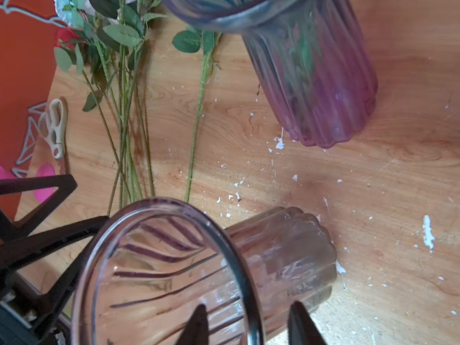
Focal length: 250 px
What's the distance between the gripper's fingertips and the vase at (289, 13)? 11.7cm
